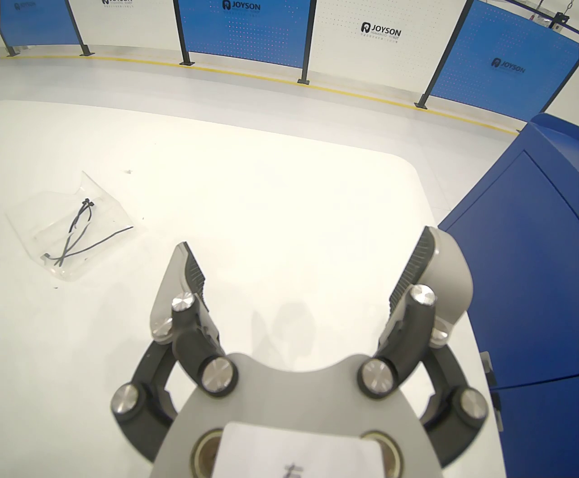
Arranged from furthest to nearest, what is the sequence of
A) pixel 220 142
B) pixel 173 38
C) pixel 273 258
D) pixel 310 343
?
pixel 173 38 → pixel 220 142 → pixel 273 258 → pixel 310 343

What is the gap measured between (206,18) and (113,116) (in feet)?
9.238

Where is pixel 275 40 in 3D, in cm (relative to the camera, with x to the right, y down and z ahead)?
(-28.0, -209.1, 228.9)

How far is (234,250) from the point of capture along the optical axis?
257 mm

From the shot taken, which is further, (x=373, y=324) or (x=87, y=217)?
(x=87, y=217)

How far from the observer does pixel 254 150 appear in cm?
39.1

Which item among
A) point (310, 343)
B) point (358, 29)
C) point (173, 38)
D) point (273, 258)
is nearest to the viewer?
point (310, 343)

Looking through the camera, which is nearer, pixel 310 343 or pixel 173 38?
pixel 310 343

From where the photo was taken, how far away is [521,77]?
215.7 centimetres

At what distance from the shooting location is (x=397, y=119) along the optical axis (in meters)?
2.239

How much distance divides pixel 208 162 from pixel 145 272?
0.678 ft

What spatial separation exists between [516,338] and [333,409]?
0.310 meters

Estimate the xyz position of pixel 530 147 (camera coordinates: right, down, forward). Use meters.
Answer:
(0.313, -0.114, 0.282)

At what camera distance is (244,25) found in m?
2.208

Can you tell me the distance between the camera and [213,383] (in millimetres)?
55

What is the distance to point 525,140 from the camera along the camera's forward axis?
292 millimetres

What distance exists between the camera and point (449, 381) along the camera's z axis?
7.1 centimetres

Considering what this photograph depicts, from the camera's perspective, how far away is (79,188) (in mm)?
288

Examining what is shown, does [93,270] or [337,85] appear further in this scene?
[337,85]

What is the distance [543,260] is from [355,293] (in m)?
0.215

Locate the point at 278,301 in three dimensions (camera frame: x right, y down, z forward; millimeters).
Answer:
(-21, 75, 226)

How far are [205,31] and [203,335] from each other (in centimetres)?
335.9

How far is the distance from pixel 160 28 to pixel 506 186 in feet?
11.892
